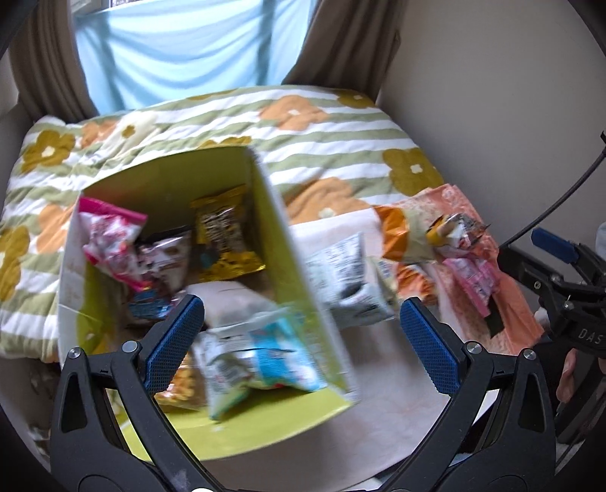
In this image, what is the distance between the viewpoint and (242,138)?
2.466 feet

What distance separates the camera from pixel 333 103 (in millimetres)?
982

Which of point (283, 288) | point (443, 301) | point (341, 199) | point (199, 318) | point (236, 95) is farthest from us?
point (236, 95)

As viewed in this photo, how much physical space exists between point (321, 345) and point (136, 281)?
205 mm

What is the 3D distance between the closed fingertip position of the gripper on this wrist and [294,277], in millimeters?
87

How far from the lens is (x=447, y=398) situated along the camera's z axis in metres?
0.233

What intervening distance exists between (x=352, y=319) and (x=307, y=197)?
0.447 metres

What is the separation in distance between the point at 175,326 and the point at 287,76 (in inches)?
51.43

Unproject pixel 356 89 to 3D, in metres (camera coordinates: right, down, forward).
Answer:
(0.327, -0.854, 1.197)

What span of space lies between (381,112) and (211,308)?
114.1 cm

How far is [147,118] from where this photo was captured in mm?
721

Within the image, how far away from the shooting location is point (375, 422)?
216 millimetres

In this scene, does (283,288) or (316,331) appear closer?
(316,331)

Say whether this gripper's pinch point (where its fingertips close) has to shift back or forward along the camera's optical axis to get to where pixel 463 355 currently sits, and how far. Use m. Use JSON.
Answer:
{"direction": "back", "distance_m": 0.072}

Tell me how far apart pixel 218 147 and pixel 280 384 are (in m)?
0.278

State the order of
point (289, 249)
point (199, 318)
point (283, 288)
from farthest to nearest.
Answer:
point (283, 288)
point (289, 249)
point (199, 318)

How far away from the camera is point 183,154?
0.843 feet

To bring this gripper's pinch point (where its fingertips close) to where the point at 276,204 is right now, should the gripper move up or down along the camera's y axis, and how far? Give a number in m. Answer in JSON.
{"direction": "up", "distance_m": 0.061}

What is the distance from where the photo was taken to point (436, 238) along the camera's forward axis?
1.164 ft

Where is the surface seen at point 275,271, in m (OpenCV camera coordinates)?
(-0.032, 0.048, 0.274)

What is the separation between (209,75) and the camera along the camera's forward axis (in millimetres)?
1031

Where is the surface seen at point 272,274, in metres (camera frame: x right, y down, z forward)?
(-0.038, 0.054, 0.289)

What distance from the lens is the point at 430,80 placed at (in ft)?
2.676

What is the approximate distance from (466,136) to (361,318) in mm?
948

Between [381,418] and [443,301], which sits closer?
[381,418]

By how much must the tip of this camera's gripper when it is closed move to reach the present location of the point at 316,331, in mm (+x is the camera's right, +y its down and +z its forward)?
(13, 53, 60)

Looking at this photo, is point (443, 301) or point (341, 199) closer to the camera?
point (443, 301)
